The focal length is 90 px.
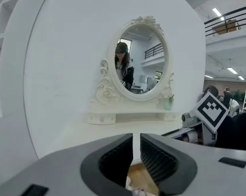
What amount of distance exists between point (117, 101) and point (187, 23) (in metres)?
1.114

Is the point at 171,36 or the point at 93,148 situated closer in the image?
the point at 93,148

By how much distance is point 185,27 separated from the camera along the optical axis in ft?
2.104

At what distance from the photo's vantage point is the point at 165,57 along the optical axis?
67.7 centimetres

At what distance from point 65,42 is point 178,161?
81.0 cm

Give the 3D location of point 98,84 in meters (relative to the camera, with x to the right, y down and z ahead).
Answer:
(-0.167, -0.092, 0.615)

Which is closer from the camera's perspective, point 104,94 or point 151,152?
point 151,152

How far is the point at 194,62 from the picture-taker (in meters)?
0.745

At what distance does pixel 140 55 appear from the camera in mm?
669

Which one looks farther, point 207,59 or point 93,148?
point 207,59

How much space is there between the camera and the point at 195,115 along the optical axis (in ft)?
0.512

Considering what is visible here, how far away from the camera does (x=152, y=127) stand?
1.827ft

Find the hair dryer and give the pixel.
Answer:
(144, 194)

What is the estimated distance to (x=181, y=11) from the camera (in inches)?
23.38

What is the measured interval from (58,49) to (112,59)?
0.422m

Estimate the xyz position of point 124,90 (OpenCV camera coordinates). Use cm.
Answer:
(1.0, -5.2, 65.4)

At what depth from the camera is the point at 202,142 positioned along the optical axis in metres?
0.133

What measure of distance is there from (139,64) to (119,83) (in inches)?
9.31
